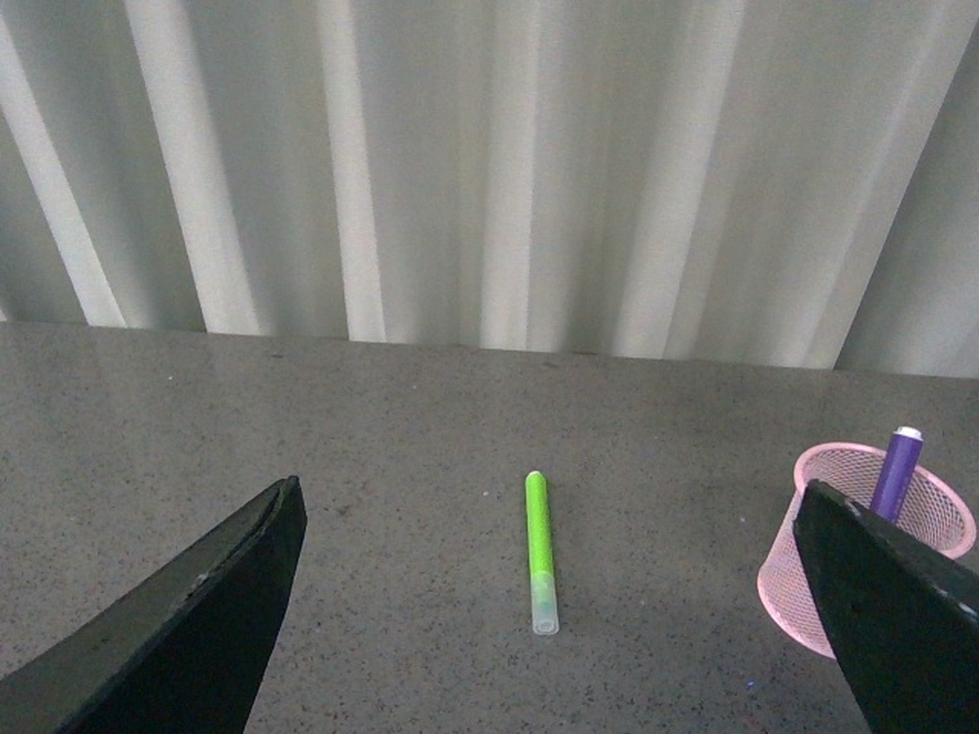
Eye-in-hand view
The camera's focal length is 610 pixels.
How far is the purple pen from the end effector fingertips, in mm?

Distance from the claw tips to the purple pen is estimated at 341 mm.

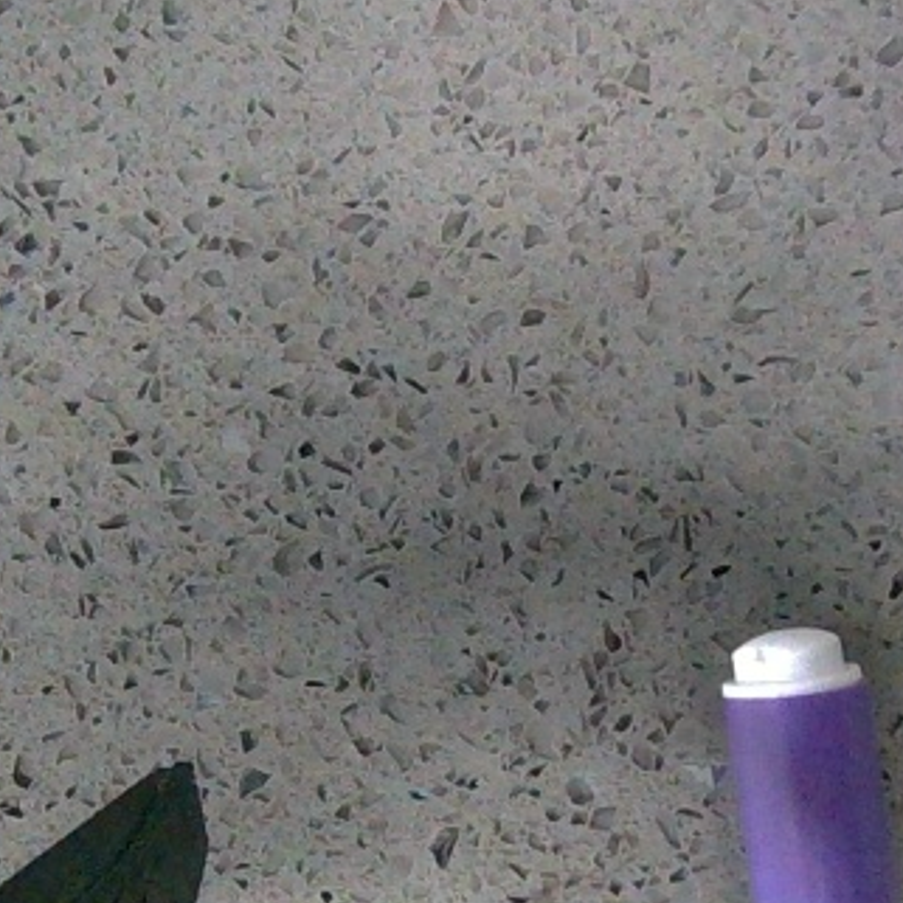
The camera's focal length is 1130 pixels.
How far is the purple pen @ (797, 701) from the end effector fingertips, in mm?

Distance from the claw tips to the purple pen is estimated at 24 mm.

